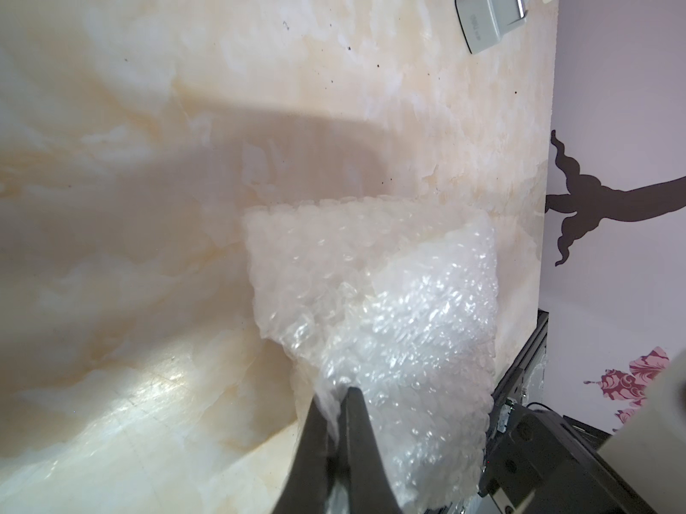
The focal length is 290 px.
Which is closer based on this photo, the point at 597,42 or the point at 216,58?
the point at 216,58

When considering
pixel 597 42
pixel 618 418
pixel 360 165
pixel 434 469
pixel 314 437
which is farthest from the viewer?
pixel 618 418

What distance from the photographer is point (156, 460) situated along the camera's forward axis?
10.9cm

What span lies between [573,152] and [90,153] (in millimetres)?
698

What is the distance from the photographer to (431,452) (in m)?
0.117

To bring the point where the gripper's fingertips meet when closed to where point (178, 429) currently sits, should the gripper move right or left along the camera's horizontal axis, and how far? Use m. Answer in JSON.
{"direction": "left", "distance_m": 0.062}

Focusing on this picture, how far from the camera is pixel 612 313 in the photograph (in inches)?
22.43

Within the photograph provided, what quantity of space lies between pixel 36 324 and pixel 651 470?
0.231 metres

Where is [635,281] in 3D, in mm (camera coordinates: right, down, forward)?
(521, 41, 539)

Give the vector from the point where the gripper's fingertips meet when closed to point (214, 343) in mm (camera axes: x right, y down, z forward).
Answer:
(-51, -14, 24)

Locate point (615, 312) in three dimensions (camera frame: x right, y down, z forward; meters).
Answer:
(0.512, 0.098, 0.567)

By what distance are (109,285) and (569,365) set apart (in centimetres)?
81.0

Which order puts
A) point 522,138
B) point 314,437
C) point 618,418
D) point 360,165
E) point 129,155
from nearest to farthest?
point 314,437, point 129,155, point 360,165, point 522,138, point 618,418

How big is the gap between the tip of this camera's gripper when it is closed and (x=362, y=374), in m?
0.015

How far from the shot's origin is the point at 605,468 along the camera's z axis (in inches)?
5.42

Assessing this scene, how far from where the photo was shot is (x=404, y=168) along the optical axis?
20.9cm

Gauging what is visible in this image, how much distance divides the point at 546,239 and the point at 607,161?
0.520 feet

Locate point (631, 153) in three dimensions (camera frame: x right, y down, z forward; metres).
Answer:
(0.482, -0.164, 0.499)

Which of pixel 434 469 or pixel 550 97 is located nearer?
pixel 434 469

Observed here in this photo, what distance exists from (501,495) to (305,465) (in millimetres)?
169

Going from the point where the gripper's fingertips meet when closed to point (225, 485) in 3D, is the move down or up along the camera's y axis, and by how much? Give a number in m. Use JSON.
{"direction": "down", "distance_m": 0.050}

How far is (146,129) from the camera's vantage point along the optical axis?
3.72 inches

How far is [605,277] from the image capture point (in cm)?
56.4

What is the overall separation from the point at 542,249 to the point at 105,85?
723 millimetres

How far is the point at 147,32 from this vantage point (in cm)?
9.1

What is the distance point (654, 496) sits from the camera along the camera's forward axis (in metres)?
0.126

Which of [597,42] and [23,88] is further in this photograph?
[597,42]
